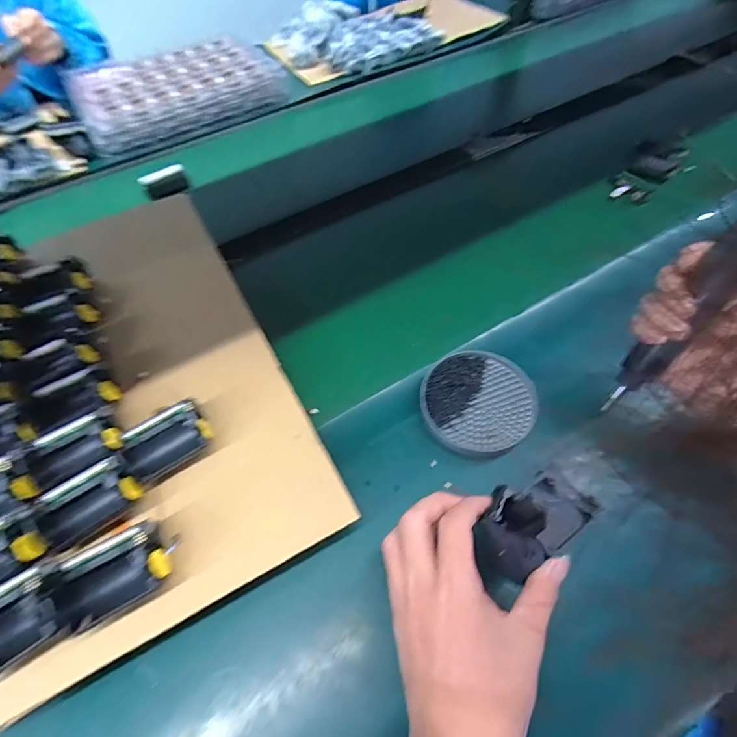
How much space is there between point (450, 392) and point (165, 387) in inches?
11.37

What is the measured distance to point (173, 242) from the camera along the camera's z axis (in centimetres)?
54.4

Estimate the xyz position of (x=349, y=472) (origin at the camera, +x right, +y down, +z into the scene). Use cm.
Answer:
(-1.9, 10.2, 42.1)

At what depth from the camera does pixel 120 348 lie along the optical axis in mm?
459

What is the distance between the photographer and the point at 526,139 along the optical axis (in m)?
0.717

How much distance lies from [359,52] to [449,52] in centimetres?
18.8

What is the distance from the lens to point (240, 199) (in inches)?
42.54

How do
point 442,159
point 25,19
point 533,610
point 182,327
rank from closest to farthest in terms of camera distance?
point 533,610 < point 182,327 < point 442,159 < point 25,19

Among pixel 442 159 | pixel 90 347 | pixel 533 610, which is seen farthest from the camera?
pixel 442 159

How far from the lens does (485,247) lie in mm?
619

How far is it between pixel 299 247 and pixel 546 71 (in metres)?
0.722

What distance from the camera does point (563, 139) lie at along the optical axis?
75.6cm

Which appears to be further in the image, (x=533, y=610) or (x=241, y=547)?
(x=241, y=547)

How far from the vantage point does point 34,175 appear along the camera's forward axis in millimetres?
699

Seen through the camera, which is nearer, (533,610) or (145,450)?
(533,610)

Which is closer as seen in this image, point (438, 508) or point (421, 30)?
point (438, 508)

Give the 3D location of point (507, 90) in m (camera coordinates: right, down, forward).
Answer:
(0.318, -0.639, 0.982)

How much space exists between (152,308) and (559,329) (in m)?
0.474

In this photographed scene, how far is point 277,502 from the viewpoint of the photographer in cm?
36.1

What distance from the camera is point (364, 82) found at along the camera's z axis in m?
0.954

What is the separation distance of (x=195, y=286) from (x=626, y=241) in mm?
605

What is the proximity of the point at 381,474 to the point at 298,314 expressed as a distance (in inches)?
15.42

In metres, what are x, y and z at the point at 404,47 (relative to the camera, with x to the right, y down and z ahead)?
(0.078, -0.698, 0.931)
